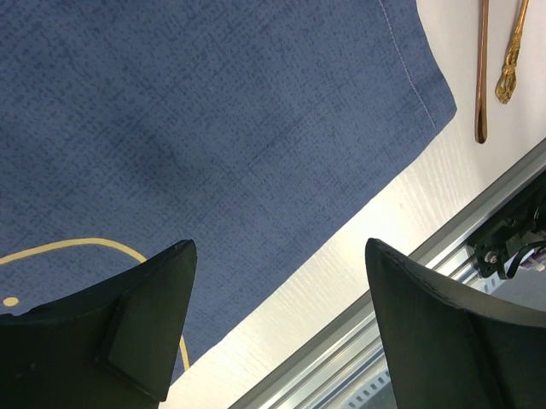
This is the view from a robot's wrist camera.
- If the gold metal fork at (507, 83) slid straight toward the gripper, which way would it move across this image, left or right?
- left
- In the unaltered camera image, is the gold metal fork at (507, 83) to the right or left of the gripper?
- right
